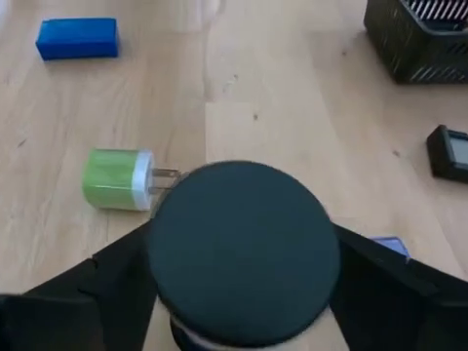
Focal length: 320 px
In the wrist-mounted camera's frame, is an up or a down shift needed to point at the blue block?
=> Aiming the end effector at the blue block requires, in the camera image, a move up.
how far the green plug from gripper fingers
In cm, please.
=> The green plug sits 8.2 centimetres from the gripper's fingertips.
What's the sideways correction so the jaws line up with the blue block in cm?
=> Taken left-right from the claw, the blue block is located 11.3 centimetres to the left.
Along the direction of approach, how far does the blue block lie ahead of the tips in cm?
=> For the fingertips to be even with the blue block, the arm must advance 17.9 centimetres.
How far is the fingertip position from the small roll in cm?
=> The Euclidean distance from the gripper fingertips to the small roll is 3.7 centimetres.
